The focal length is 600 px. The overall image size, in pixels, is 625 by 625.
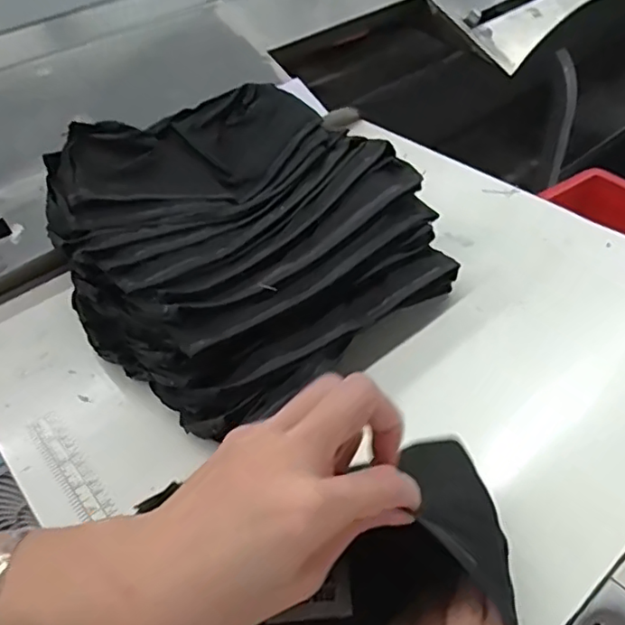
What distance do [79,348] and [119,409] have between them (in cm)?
7.1

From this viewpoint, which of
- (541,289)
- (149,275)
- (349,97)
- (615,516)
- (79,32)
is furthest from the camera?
(349,97)

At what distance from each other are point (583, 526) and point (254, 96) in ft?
1.509

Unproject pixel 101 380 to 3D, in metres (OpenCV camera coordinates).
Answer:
(-0.169, 0.055, 0.478)

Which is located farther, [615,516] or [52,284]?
[52,284]

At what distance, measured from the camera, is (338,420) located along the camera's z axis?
9.03 inches

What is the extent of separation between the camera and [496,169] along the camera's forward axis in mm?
1553

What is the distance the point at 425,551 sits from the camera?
1.112 feet

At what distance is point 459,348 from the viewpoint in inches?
18.63

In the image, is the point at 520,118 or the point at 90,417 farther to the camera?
the point at 520,118

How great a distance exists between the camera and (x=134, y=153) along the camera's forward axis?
1.705 ft

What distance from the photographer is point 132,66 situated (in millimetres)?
969

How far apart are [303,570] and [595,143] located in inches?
68.87

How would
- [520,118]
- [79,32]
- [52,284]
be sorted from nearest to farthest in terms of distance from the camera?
[52,284] < [79,32] < [520,118]

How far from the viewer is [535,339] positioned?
47.3 centimetres

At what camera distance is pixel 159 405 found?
0.465m

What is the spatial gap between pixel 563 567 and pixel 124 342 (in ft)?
1.094

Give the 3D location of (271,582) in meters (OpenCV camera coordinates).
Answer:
(-0.015, 0.096, 0.213)

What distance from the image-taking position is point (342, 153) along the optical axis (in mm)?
513

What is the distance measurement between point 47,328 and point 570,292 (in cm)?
45.5

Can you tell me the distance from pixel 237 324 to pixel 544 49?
1.342m

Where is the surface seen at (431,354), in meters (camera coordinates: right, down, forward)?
(0.094, 0.033, 0.471)

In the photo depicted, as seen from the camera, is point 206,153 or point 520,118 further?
point 520,118
